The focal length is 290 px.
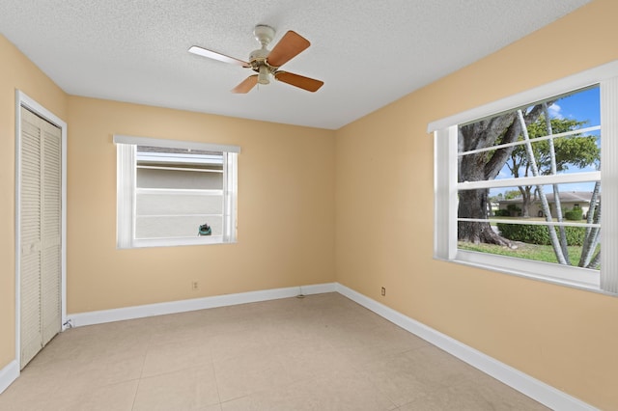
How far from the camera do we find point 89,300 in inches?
124

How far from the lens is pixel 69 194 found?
3.08 m

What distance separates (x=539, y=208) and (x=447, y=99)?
120cm

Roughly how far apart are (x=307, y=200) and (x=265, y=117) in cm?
133

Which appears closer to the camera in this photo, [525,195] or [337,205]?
[525,195]

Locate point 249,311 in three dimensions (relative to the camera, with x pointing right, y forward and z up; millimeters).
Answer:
(-740, 3555, -1317)

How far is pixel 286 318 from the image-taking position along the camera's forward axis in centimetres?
332

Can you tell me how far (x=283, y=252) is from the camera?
414 cm

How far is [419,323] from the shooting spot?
2.88 m

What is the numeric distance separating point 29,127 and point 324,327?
3.28 m

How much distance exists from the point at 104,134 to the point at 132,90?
68 centimetres

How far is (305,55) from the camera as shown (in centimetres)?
228

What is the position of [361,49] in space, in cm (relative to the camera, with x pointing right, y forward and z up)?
(40, 219, 120)

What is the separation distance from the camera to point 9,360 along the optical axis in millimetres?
2082

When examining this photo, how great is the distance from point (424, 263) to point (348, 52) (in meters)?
2.08

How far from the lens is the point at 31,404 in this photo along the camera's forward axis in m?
1.88

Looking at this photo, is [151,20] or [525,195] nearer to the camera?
[151,20]

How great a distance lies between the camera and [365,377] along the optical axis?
2.20 meters

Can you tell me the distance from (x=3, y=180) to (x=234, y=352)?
7.18 feet

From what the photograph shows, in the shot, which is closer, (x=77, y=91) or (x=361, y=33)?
(x=361, y=33)

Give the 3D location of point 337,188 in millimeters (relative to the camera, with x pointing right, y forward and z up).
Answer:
(445, 4457, 264)

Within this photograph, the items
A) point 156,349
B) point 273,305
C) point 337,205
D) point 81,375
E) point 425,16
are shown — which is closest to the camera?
point 425,16

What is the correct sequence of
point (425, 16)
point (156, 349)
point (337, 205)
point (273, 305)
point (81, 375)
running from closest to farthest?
point (425, 16), point (81, 375), point (156, 349), point (273, 305), point (337, 205)
